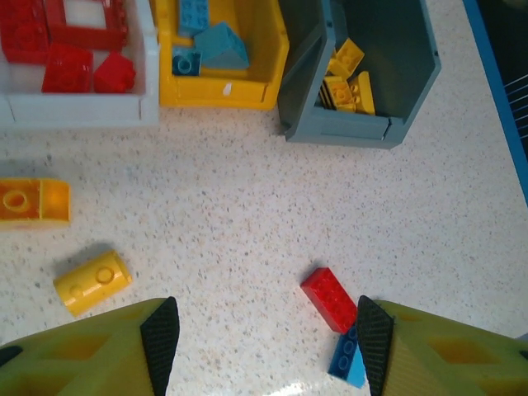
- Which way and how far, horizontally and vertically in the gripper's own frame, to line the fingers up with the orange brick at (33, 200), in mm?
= 168 to the left / 32 down
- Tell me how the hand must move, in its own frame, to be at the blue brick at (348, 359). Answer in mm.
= 82 to the right / 221 down / 148 forward
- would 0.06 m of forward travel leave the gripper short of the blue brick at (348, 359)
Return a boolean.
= true
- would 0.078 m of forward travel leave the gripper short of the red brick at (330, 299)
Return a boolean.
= true
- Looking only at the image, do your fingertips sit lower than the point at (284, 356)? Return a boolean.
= false
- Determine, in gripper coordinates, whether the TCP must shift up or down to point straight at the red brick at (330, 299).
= down
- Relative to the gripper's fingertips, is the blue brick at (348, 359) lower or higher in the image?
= lower
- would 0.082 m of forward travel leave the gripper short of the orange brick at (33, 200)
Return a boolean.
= true
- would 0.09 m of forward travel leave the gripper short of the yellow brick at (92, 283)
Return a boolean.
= true
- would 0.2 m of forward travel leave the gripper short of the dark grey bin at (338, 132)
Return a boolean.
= true
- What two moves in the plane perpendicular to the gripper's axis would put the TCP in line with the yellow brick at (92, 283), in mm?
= 131 to the left / 92 down
